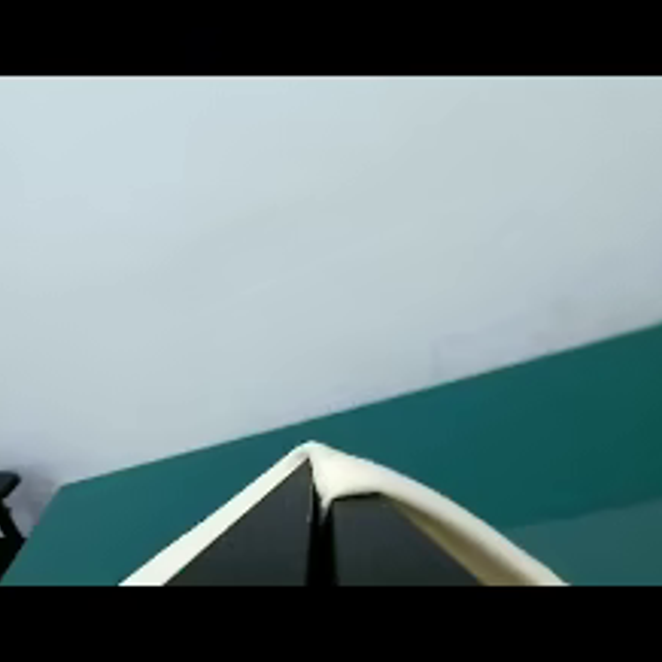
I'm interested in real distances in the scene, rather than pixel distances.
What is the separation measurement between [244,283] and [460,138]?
1.154 ft

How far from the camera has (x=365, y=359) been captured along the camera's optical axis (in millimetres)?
1051

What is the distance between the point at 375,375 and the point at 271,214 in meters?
0.295

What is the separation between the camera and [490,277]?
962mm

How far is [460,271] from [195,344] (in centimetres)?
41.3

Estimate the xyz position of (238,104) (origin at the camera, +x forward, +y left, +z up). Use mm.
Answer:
(867, 114, 278)

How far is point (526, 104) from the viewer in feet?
2.751

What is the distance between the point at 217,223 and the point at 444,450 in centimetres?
43.5

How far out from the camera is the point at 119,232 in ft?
3.213

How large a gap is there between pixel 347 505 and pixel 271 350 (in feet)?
3.056

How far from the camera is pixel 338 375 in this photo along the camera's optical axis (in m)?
1.071

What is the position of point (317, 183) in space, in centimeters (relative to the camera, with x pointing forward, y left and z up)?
(91.2, 1.8, 19.0)

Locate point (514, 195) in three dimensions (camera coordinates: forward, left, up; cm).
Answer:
(89.9, -22.9, 16.8)

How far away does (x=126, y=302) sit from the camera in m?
1.044

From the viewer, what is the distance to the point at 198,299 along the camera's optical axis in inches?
40.39

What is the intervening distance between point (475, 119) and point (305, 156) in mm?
209

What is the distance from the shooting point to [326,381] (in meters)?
1.079

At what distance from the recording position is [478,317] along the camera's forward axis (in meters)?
0.996
